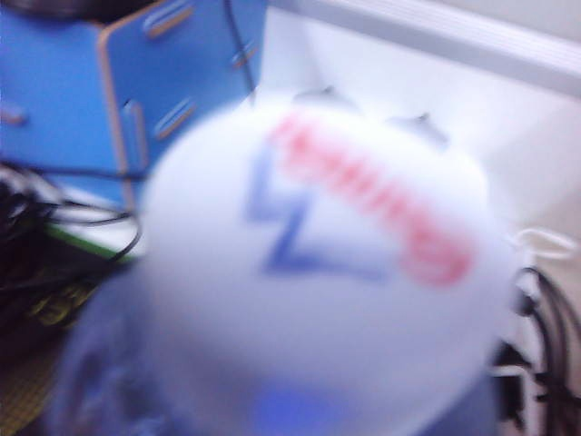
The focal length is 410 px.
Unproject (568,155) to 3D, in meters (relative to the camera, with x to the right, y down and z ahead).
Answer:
(0.231, -0.052, 0.351)

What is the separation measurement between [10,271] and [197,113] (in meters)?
0.148

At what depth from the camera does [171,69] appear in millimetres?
245

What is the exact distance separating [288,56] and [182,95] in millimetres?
143

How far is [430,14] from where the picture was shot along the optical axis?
33.4cm

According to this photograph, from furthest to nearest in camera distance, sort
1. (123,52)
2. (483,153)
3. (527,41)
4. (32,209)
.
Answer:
(483,153), (527,41), (32,209), (123,52)

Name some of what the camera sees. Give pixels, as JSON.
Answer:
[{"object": "mineral water bottle", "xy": [317, 272]}]

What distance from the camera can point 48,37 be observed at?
198 mm

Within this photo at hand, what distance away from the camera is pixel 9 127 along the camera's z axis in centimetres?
25.1

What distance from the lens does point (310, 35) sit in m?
0.360

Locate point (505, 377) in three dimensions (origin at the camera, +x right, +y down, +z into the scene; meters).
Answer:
(0.122, 0.094, 0.242)

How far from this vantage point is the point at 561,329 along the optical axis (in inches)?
12.58

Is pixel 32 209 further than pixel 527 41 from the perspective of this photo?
No

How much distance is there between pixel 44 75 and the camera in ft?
0.705

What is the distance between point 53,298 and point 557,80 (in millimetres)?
379

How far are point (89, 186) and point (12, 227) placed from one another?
0.156 feet

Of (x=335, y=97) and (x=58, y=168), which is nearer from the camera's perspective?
(x=58, y=168)

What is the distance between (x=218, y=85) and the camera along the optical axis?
30.5 centimetres
